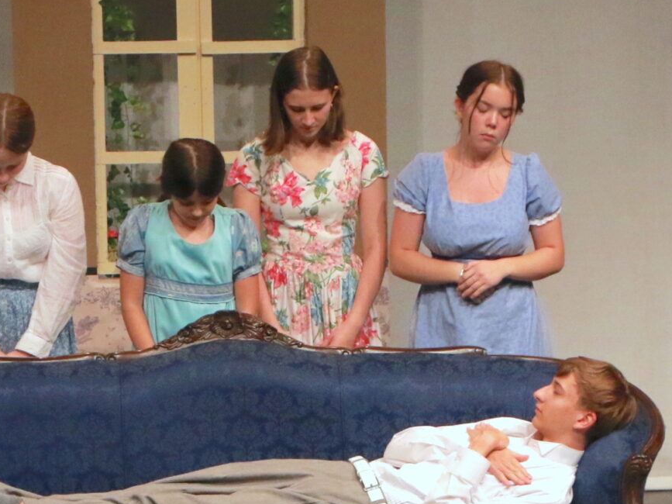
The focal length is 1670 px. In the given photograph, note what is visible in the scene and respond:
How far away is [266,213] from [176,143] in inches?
15.4

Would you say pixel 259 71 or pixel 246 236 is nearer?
pixel 246 236

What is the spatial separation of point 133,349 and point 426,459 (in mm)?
1025

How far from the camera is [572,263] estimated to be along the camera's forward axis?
276 inches

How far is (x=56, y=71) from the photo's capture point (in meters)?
6.17

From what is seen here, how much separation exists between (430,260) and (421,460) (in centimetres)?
68

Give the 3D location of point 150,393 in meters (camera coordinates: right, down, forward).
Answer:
(-0.52, 0.39, 4.60)

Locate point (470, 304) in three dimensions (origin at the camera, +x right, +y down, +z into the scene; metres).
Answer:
(0.38, 0.15, 4.77)

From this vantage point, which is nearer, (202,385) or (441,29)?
(202,385)

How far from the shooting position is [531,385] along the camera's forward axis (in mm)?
4610

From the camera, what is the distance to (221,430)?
4.59 m

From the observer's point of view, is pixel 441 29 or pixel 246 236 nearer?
pixel 246 236

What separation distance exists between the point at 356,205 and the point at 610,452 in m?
1.24

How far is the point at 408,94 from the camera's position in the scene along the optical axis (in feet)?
22.4

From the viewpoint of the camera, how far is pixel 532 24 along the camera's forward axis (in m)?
6.92

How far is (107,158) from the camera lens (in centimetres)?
630

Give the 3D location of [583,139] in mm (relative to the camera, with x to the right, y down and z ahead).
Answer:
(1013, -461, 6987)

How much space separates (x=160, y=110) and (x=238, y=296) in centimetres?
174

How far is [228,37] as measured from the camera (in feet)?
20.9

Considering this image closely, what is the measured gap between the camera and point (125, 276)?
15.8 ft

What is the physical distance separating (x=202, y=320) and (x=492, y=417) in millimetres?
848
